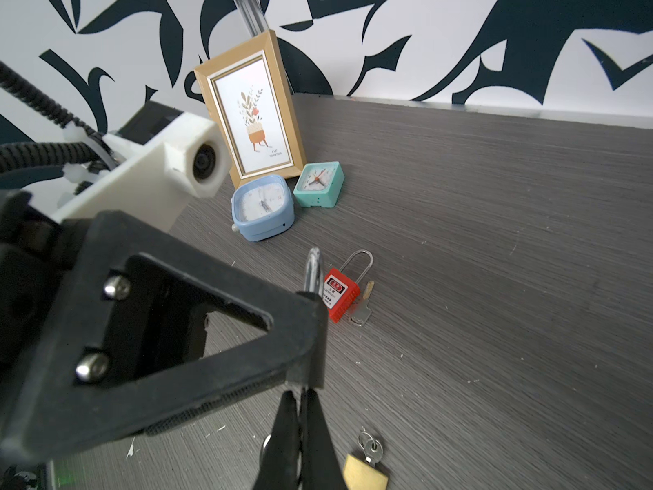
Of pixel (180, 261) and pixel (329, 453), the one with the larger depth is pixel (180, 261).
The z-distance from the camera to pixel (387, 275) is 32.3cm.
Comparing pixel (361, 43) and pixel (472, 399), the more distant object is pixel (361, 43).
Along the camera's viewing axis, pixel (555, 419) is 21.8cm out.
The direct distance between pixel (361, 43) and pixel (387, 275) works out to 41.0cm.
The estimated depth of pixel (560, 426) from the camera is 21.6cm.
